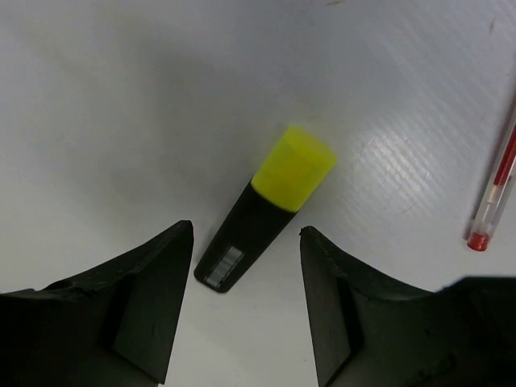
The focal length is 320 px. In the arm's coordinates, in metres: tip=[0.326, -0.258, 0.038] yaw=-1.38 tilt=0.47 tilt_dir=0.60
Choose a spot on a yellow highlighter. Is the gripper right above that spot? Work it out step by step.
Yellow highlighter: pixel (270, 202)
Going straight down, the gripper lands at: (249, 223)
Offset right in the image ≈ 0.011 m
Offset up in the image ≈ 0.012 m
Image right, in the arm's axes = (cos(yaw), sin(yaw)) = (cos(-1.38), sin(-1.38)) = (0.190, -0.982)
Image up, in the arm's axes = (-sin(yaw), cos(yaw)) = (0.982, 0.190)
Move = offset right × image right + offset up × image up = 0.011 × (0.190, -0.982) + 0.012 × (0.982, 0.190) = (0.014, -0.009) m
New position = tip + move = (0.326, -0.258) + (0.014, -0.009) = (0.340, -0.267) m
Distance to move = √(0.014² + (-0.009)²) = 0.017 m
Lined up (within 0.02 m)? 0.017 < 0.02, so yes
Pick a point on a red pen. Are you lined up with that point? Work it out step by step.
Red pen: pixel (492, 202)
Going straight down, the gripper lands at: (249, 223)
Offset right in the image ≈ 0.112 m
Offset up in the image ≈ 0.014 m
Image right, in the arm's axes = (cos(yaw), sin(yaw)) = (cos(-1.38), sin(-1.38)) = (0.190, -0.982)
Image up, in the arm's axes = (-sin(yaw), cos(yaw)) = (0.982, 0.190)
Move = offset right × image right + offset up × image up = 0.112 × (0.190, -0.982) + 0.014 × (0.982, 0.190) = (0.035, -0.107) m
New position = tip + move = (0.326, -0.258) + (0.035, -0.107) = (0.361, -0.365) m
Distance to move = √(0.035² + (-0.107)²) = 0.113 m
Lined up (within 0.02 m)? 0.113 ≥ 0.02, so no
